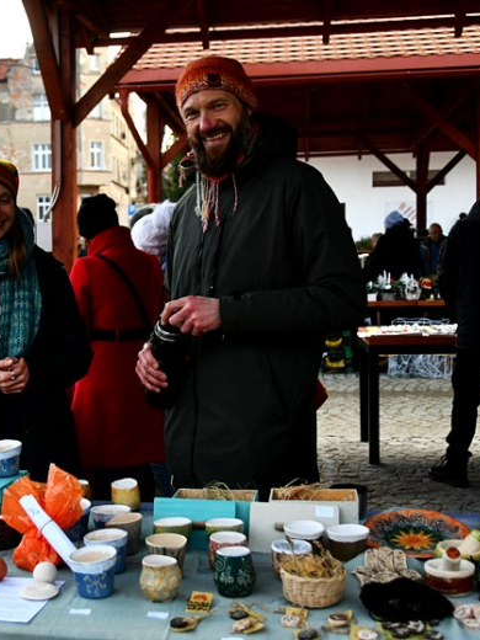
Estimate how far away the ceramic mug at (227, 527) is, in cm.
181.5
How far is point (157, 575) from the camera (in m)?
1.601
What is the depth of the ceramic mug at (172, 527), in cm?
183.3
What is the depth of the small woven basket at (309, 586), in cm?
154.6
